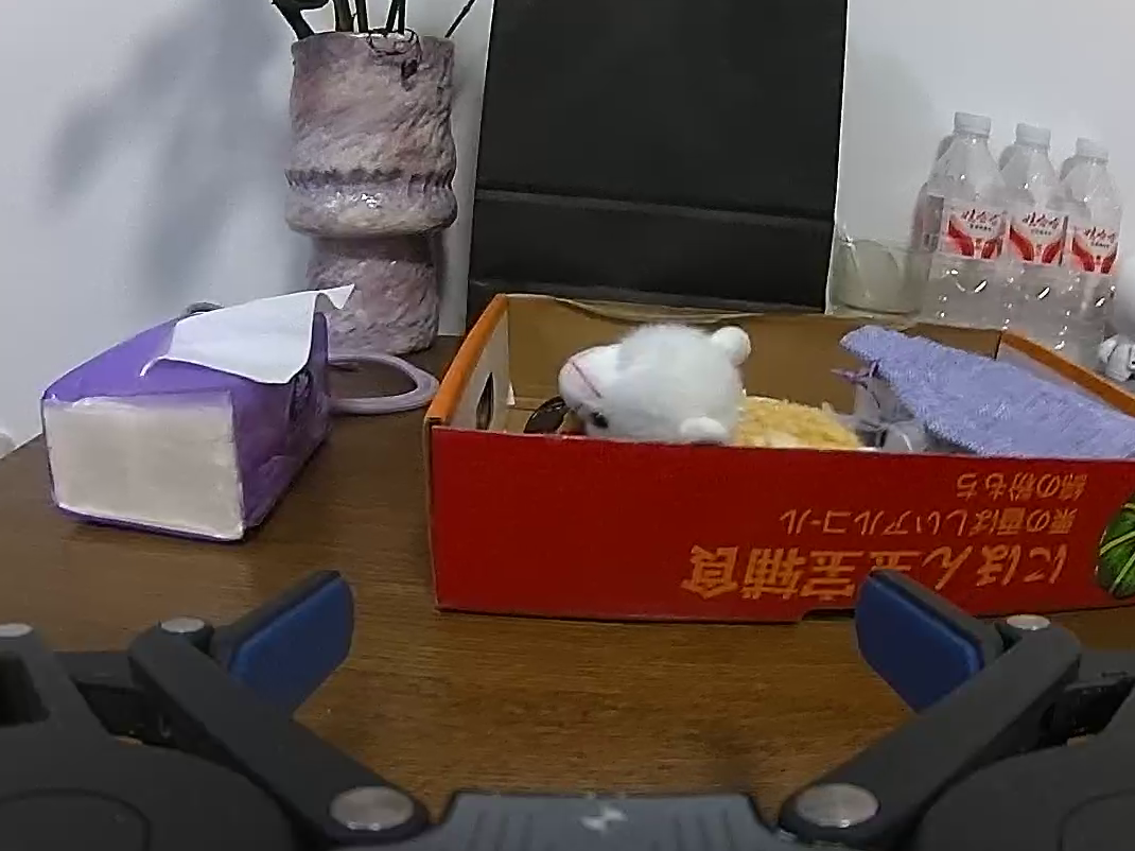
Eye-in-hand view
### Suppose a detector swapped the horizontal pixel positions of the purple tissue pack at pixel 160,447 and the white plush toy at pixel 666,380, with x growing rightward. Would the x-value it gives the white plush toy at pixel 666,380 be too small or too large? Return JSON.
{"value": "too small"}

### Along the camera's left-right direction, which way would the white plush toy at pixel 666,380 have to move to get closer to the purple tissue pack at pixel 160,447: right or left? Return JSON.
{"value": "left"}

